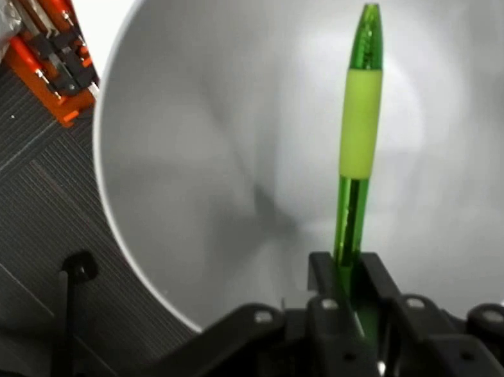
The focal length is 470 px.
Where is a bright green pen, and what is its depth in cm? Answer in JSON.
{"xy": [363, 84], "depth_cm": 13.2}
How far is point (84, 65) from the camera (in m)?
0.888
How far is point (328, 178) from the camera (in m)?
0.245
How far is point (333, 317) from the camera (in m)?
0.121
